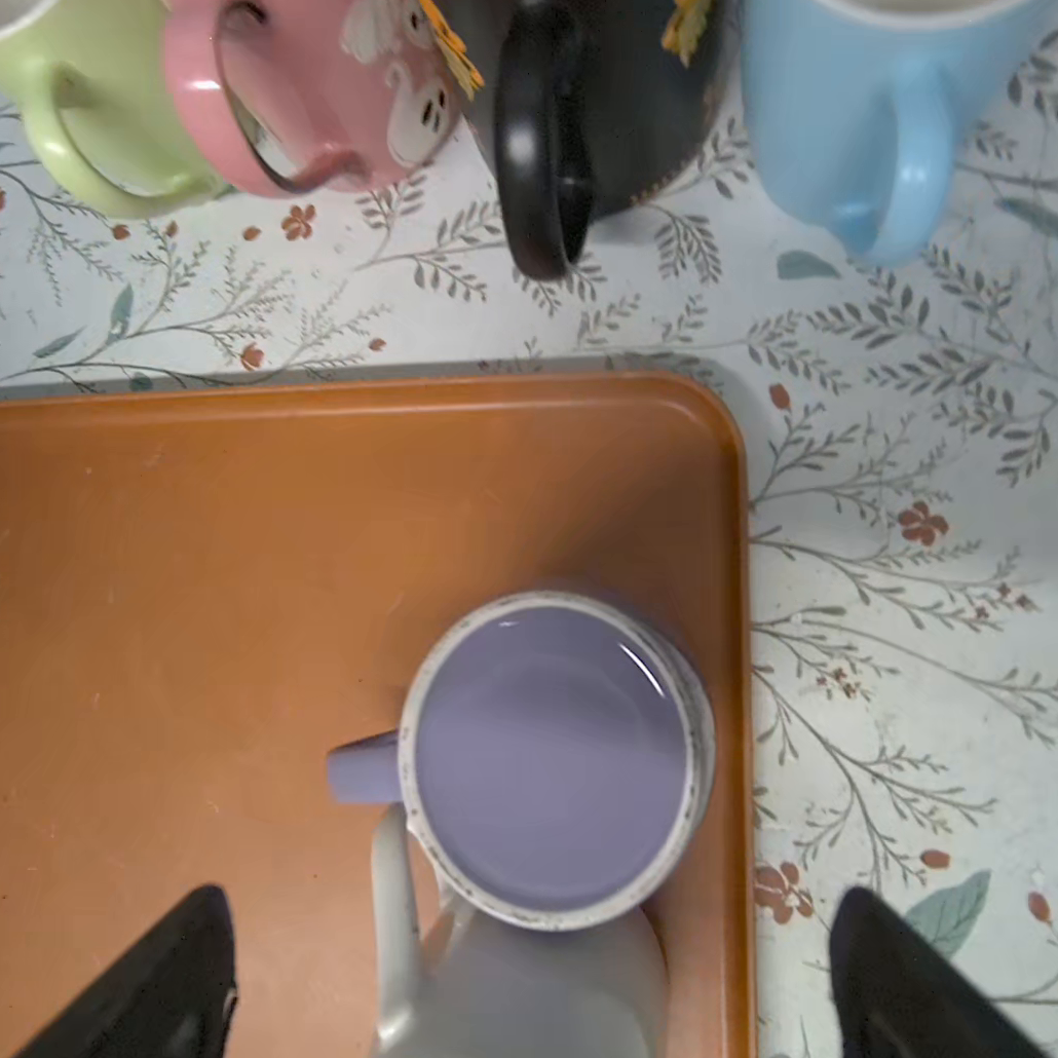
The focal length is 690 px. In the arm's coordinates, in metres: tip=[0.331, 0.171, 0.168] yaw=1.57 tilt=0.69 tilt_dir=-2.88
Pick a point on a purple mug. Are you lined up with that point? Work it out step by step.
Purple mug: at (543, 765)
Spot straight below the gripper: (587, 821)
Offset right in the picture: about -0.011 m
Offset up in the picture: about 0.012 m
Picture right, in the arm's axes = (cos(yaw), sin(yaw)) = (cos(1.57), sin(1.57)) = (0.001, 1.000)
Picture up, in the arm's axes = (-sin(yaw), cos(yaw)) = (-1.000, 0.001)
Move = offset right * picture right + offset up * picture up = -0.011 * (0.001, 1.000) + 0.012 * (-1.000, 0.001) = (-0.012, -0.011) m
Goal = tip + move = (0.331, 0.171) + (-0.012, -0.011) = (0.319, 0.160) m
Distance to move = sqrt((-0.012)^2 + (-0.011)^2) = 0.016 m
Lined up (within 0.02 m)? 0.016 < 0.02, so yes
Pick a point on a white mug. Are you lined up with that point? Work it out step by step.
White mug: at (517, 1056)
Spot straight below the gripper: (587, 821)
Offset right in the picture: about -0.015 m
Offset up in the picture: about -0.043 m
Picture right, in the arm's axes = (cos(yaw), sin(yaw)) = (cos(1.57), sin(1.57)) = (0.001, 1.000)
Picture up, in the arm's axes = (-sin(yaw), cos(yaw)) = (-1.000, 0.001)
Move = offset right * picture right + offset up * picture up = -0.015 * (0.001, 1.000) + (-0.043) * (-1.000, 0.001) = (0.043, -0.015) m
Goal = tip + move = (0.331, 0.171) + (0.043, -0.015) = (0.374, 0.156) m
Distance to move = sqrt(0.043^2 + (-0.015)^2) = 0.046 m
Lined up (within 0.02 m)? 0.046 >= 0.02, so no
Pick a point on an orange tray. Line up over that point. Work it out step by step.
Orange tray: at (167, 581)
Spot straight below the gripper: (587, 821)
Offset right in the picture: about -0.185 m
Offset up in the picture: about 0.069 m
Picture right, in the arm's axes = (cos(yaw), sin(yaw)) = (cos(1.57), sin(1.57)) = (0.001, 1.000)
Picture up, in the arm's axes = (-sin(yaw), cos(yaw)) = (-1.000, 0.001)
Move = offset right * picture right + offset up * picture up = -0.185 * (0.001, 1.000) + 0.069 * (-1.000, 0.001) = (-0.069, -0.185) m
Goal = tip + move = (0.331, 0.171) + (-0.069, -0.185) = (0.262, -0.014) m
Distance to move = sqrt((-0.069)^2 + (-0.185)^2) = 0.197 m
Lined up before the move (within 0.02 m)? 0.197 >= 0.02, so no
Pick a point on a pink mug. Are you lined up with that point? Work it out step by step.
Pink mug: at (297, 25)
Spot straight below the gripper: (587, 821)
Offset right in the picture: about -0.085 m
Offset up in the picture: about 0.217 m
Picture right, in the arm's axes = (cos(yaw), sin(yaw)) = (cos(1.57), sin(1.57)) = (0.001, 1.000)
Picture up, in the arm's axes = (-sin(yaw), cos(yaw)) = (-1.000, 0.001)
Move = offset right * picture right + offset up * picture up = -0.085 * (0.001, 1.000) + 0.217 * (-1.000, 0.001) = (-0.217, -0.085) m
Goal = tip + move = (0.331, 0.171) + (-0.217, -0.085) = (0.114, 0.086) m
Distance to move = sqrt((-0.217)^2 + (-0.085)^2) = 0.233 m
Lined up (within 0.02 m)? 0.233 >= 0.02, so no
